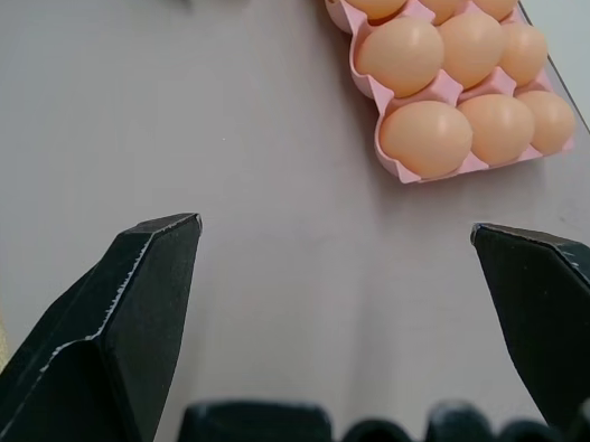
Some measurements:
- Length of the straight line joining the point at (x=353, y=326) and the point at (x=178, y=342)? I need it in centimetres. Format: JSON
- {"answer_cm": 12.1}
- Which is nearest the camera out of the point at (x=19, y=307) and the point at (x=540, y=203)? Format: JSON
- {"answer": "point at (x=19, y=307)"}
- From where this photo was taken, how far away is the point at (x=265, y=37)? I need it in centimetres. Format: JSON
- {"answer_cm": 23.6}
- Please give distance of the point at (x=305, y=13) from the point at (x=540, y=203). I need it in centimetres. Format: JSON
- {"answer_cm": 18.3}
- Give me the range from the camera to the point at (x=305, y=13). I need it in centimetres. Format: JSON
- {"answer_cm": 25.3}
